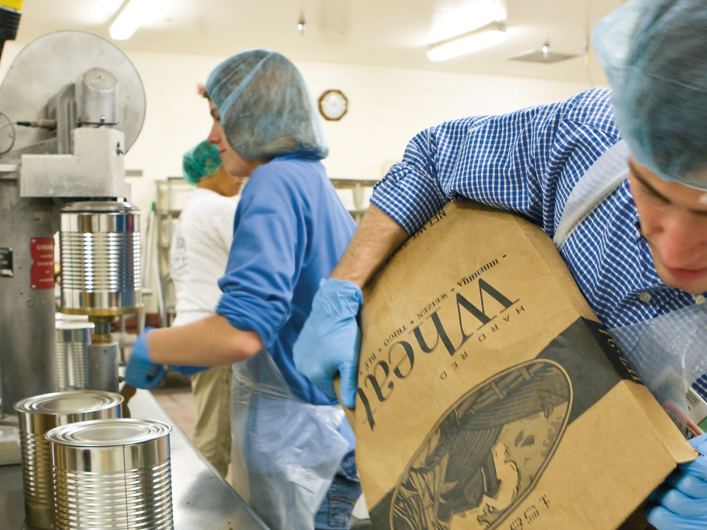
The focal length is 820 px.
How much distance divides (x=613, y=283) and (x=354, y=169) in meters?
7.89

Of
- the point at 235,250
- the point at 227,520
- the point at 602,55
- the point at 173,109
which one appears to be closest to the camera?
the point at 602,55

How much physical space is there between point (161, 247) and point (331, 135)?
2.30 metres

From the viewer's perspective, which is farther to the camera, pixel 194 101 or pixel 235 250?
pixel 194 101

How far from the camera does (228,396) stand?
293 centimetres

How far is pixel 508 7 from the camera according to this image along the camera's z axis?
6488 mm

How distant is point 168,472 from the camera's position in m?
1.11

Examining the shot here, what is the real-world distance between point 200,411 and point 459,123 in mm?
2126

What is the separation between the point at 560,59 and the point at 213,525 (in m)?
8.02

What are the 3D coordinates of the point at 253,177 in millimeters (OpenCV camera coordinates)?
(-201, -172, 1659)

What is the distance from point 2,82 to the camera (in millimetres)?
1625

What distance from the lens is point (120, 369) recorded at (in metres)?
2.04

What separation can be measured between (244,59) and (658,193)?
1232 mm

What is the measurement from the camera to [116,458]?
3.34 feet

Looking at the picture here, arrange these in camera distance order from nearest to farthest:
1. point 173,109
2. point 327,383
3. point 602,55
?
point 602,55
point 327,383
point 173,109

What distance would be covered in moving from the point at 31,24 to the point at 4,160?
608 centimetres

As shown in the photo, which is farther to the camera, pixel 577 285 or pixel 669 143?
pixel 577 285

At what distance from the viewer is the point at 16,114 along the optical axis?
1.64 meters

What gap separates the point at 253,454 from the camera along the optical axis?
1.70 m

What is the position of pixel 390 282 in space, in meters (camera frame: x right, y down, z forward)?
(0.05, 0.02, 1.01)

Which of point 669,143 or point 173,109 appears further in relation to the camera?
point 173,109

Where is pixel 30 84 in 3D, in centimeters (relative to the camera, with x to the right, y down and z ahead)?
(-63, -35, 164)

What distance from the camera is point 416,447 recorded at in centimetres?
78
